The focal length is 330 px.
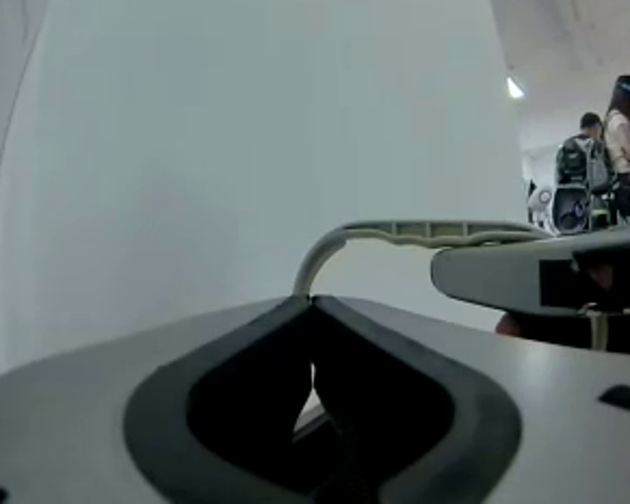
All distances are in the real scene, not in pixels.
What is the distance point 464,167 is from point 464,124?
0.106 m

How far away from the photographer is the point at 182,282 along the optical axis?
0.272 m

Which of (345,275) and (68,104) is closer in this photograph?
(68,104)

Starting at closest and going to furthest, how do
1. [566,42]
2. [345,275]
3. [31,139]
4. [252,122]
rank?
[31,139] → [252,122] → [345,275] → [566,42]

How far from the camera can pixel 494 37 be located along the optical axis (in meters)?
0.900

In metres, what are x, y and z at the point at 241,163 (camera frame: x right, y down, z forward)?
(-0.071, -0.082, 0.299)

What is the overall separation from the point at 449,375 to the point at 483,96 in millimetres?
917

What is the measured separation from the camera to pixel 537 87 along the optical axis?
4.810 metres

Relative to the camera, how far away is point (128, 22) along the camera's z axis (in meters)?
0.207

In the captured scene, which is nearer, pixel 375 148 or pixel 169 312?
pixel 169 312

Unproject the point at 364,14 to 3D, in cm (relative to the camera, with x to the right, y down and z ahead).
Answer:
(8.3, -36.5, 41.4)

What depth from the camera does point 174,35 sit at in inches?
9.29

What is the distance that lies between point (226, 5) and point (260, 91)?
10.3 cm

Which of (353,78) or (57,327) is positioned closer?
(57,327)

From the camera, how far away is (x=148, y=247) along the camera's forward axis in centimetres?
25.0

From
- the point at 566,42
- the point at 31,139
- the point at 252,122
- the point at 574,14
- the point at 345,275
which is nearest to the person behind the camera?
the point at 31,139

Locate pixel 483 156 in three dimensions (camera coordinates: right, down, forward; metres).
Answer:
(0.412, -0.209, 0.719)

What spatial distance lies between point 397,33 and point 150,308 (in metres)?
0.551

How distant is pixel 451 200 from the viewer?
59.4cm

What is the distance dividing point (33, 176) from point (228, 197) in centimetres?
16.2

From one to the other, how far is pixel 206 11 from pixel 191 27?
0.028 m

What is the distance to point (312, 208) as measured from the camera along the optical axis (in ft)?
1.188

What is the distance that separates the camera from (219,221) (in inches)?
11.42
